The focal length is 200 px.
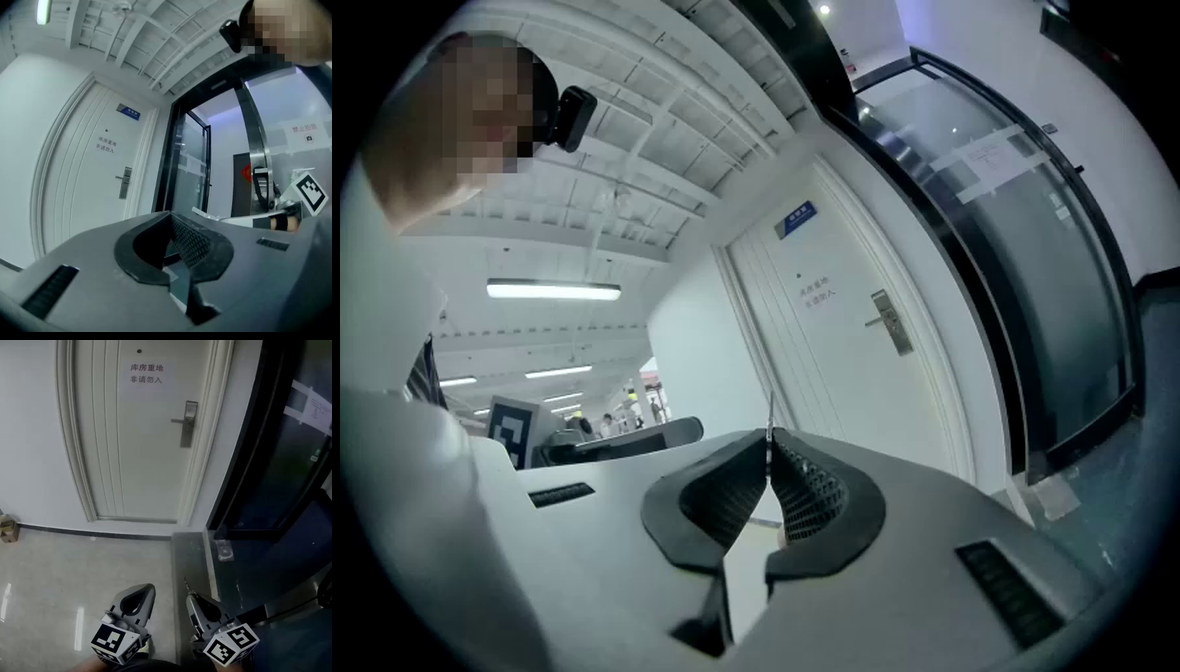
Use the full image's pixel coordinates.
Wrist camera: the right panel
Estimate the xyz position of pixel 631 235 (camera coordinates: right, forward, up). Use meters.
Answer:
(-1.320, 1.679, 0.994)

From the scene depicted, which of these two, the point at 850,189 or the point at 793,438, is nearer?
the point at 793,438

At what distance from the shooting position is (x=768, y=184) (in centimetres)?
124.7

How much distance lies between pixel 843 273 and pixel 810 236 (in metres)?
0.31

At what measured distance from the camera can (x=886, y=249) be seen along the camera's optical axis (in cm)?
83.1

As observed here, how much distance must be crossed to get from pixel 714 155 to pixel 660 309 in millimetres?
1572

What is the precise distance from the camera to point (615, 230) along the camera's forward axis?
1.55 meters

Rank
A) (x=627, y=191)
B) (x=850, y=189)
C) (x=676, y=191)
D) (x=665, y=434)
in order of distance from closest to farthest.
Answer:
(x=665, y=434) < (x=850, y=189) < (x=627, y=191) < (x=676, y=191)

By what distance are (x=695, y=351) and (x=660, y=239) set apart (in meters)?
1.30

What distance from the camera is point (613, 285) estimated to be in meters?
1.57

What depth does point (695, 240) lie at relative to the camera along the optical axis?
5.598ft

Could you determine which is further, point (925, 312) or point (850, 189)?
point (850, 189)

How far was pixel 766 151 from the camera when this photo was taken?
1.19 meters

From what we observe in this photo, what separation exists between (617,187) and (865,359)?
1964 millimetres

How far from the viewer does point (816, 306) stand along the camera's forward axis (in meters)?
1.09

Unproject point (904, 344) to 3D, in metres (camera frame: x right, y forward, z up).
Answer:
(0.670, 0.825, -0.052)

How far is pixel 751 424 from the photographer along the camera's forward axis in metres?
1.30
